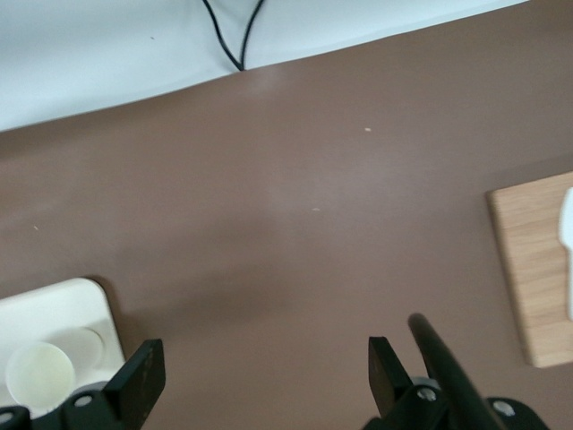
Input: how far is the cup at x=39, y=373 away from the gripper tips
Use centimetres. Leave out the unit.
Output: 40.4
